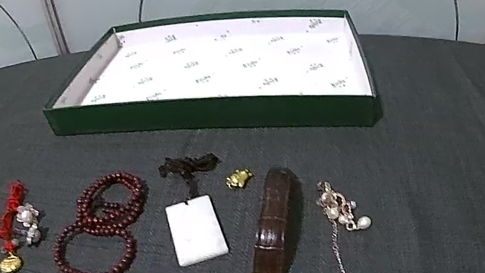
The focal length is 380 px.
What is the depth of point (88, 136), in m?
0.355
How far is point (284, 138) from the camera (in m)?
0.339
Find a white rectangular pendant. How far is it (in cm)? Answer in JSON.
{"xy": [196, 232], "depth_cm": 26.5}
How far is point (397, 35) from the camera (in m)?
0.539
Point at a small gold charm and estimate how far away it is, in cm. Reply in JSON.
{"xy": [240, 176], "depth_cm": 30.2}
